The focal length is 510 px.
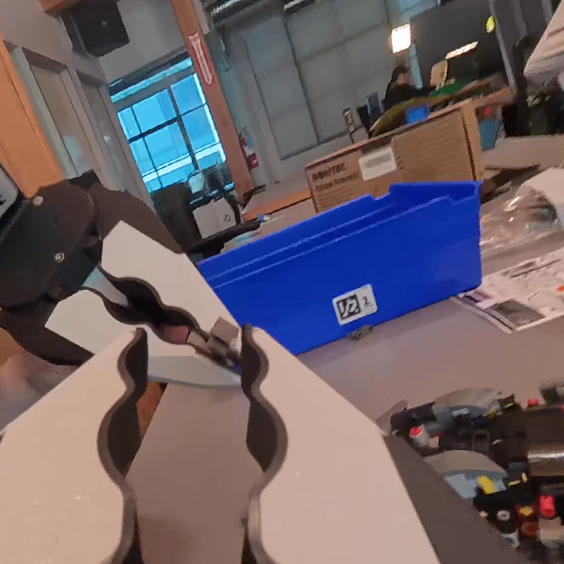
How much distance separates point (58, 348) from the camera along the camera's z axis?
0.709 feet

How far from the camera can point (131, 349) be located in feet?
0.38

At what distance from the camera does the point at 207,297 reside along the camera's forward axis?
0.21 meters

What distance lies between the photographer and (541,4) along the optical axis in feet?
5.33

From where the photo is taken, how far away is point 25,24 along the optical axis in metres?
4.45

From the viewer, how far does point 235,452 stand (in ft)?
1.29

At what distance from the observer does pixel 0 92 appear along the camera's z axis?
716 mm

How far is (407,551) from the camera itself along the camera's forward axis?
0.231 feet

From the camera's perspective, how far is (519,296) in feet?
1.68
